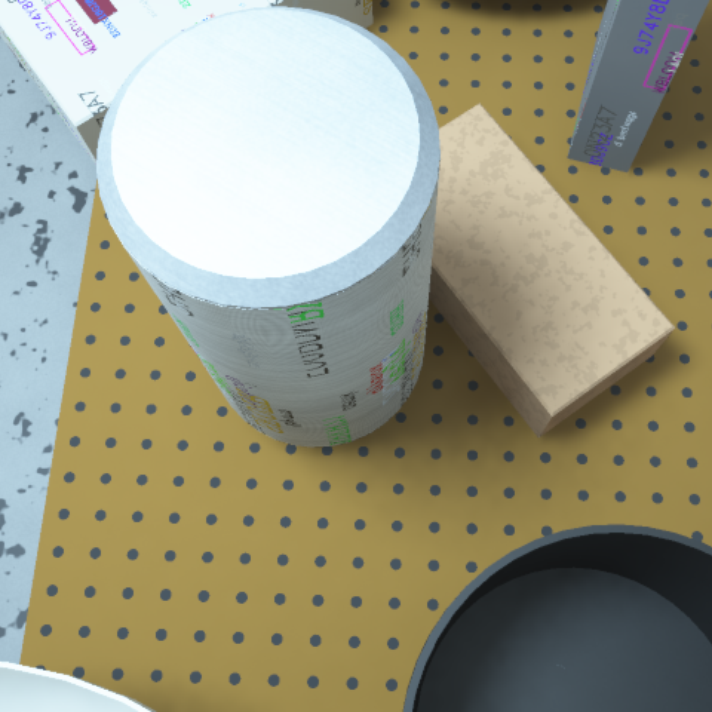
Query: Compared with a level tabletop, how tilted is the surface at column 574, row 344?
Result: roughly 0°
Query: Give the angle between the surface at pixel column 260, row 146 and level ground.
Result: roughly 0°
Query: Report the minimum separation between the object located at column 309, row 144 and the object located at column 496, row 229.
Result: roughly 0.5 centimetres
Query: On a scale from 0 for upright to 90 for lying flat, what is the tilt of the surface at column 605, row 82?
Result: roughly 0°
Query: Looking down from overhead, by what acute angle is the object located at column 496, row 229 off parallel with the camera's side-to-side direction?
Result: roughly 55°
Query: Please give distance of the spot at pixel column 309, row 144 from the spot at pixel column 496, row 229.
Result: roughly 11.0 centimetres
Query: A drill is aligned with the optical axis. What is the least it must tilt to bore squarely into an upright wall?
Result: roughly 71°
